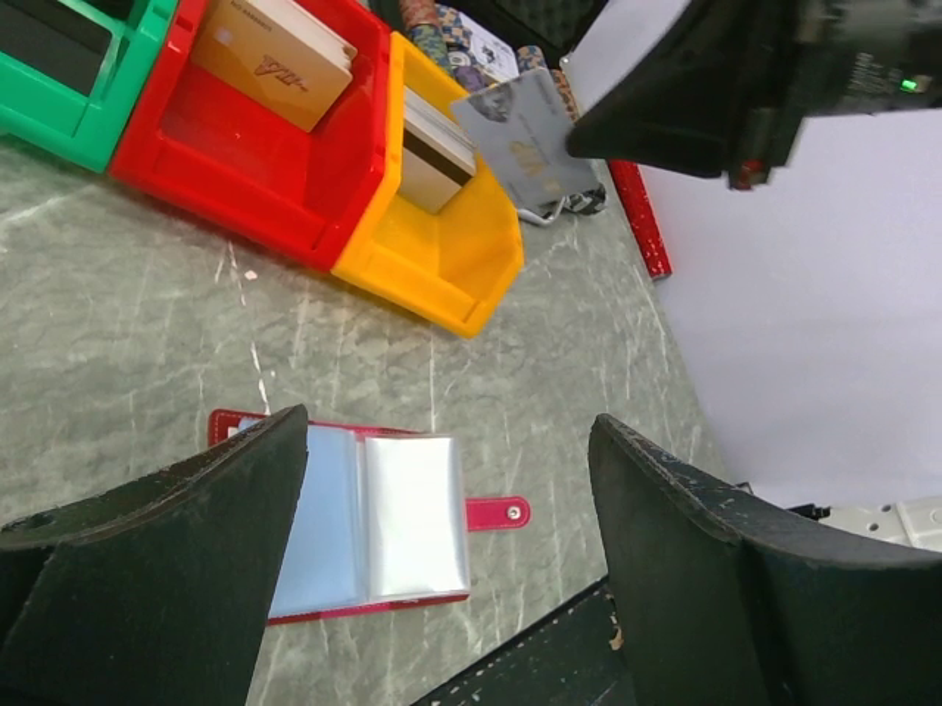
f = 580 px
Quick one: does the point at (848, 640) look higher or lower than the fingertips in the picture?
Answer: Lower.
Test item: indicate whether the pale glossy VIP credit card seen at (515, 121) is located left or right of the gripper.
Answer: Right.
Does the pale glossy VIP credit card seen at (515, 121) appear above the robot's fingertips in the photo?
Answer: Yes.
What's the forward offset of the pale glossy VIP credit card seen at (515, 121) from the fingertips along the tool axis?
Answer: 7.9 inches.
